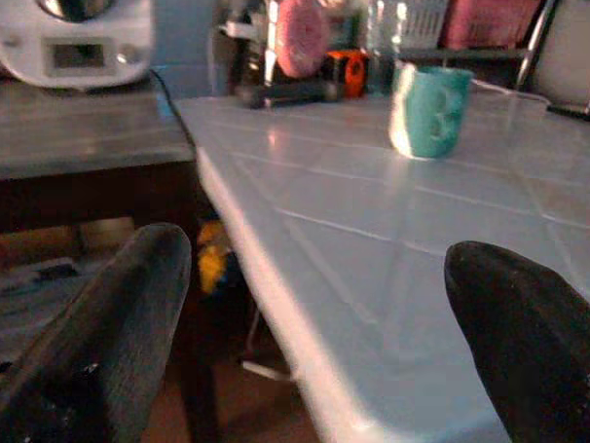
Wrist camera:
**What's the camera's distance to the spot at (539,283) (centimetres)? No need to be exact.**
~7 cm.

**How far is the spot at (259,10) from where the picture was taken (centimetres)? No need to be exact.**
~84 cm.

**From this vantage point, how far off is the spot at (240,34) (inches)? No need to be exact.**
~33 in.

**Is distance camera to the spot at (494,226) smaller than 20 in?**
Yes.

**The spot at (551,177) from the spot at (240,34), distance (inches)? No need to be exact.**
~26 in.

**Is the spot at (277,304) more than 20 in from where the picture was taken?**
No.

